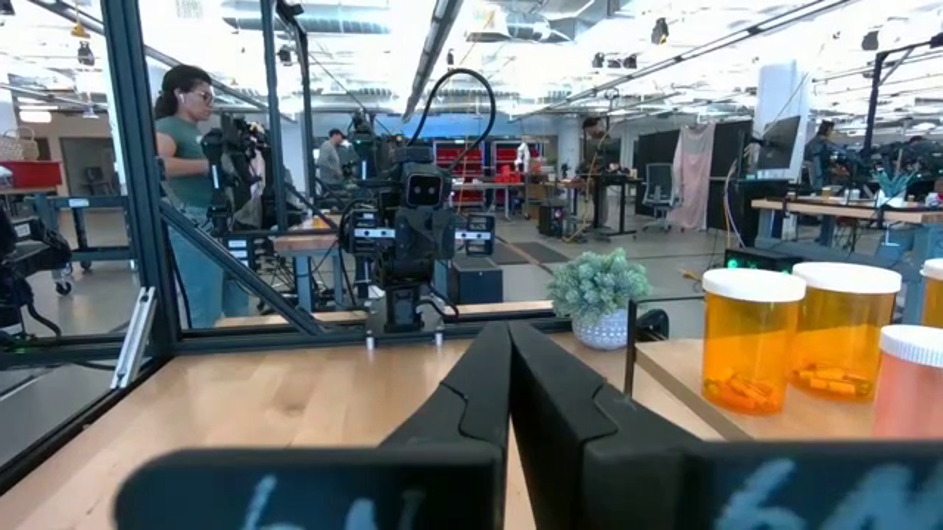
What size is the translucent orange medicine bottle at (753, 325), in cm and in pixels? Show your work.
Actual span ≈ 7.4 cm
Edge pixels: (752, 412), (754, 270)
Apparent span = sqrt((754 - 752)^2 + (412 - 270)^2) = 142 px
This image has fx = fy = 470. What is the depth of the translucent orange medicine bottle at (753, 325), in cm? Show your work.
Distance from the camera = focal length * actual span / apparent span = 470 * 7.4 / 142 = 24.5 cm
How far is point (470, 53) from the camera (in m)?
5.365
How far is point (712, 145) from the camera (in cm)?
536.1
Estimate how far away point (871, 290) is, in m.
0.231
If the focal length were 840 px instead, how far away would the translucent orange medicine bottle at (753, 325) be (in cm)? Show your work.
Distance from the camera = focal length * actual span / apparent span = 840 * 7.4 / 142 = 43.8 cm
